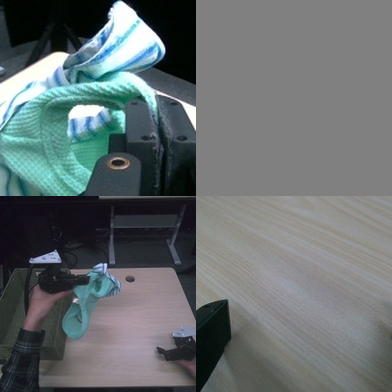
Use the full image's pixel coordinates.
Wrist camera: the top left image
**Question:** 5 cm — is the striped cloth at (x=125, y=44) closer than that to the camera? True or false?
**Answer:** false

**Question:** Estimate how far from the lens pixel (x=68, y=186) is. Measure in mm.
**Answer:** ~131 mm

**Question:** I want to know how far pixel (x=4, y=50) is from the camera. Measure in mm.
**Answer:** ~1992 mm

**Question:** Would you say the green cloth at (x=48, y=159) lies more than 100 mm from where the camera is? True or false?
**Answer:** true

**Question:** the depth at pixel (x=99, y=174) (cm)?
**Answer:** ~6.7 cm

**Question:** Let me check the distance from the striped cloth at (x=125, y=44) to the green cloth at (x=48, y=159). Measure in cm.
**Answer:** ~6.4 cm

